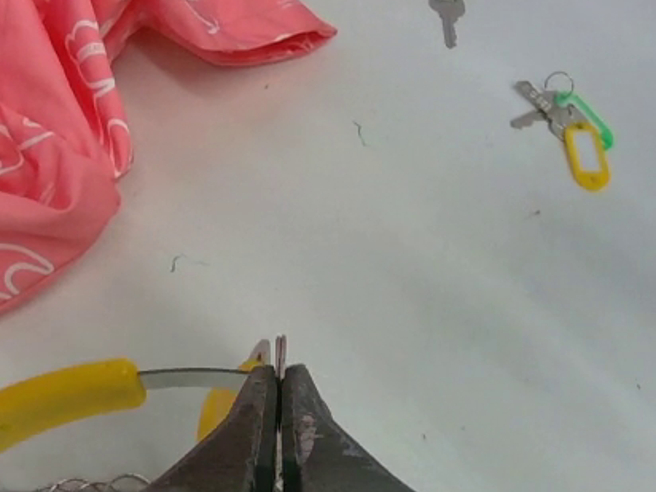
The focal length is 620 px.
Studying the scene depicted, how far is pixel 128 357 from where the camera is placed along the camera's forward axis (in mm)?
250

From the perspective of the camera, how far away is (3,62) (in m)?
0.241

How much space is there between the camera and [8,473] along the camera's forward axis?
0.214 meters

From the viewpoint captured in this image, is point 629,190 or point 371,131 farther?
point 629,190

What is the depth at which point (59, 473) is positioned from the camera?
0.720 feet

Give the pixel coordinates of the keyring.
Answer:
[34, 405]

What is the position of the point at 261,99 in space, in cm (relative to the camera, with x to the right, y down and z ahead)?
(-3.7, -8.0, 34.6)

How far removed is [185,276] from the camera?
0.278m

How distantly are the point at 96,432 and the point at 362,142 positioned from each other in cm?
20.7

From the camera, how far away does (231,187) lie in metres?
0.311

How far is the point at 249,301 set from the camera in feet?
0.921

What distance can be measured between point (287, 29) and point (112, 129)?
0.121 m

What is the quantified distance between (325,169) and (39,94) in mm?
148

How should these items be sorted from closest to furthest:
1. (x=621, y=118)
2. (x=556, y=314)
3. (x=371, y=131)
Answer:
(x=556, y=314) → (x=371, y=131) → (x=621, y=118)

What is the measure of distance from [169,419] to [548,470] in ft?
0.567

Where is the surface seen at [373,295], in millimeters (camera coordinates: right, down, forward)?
(22, 24, 303)

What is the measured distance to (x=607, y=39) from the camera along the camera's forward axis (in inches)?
18.80

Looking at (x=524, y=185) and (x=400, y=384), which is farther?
(x=524, y=185)
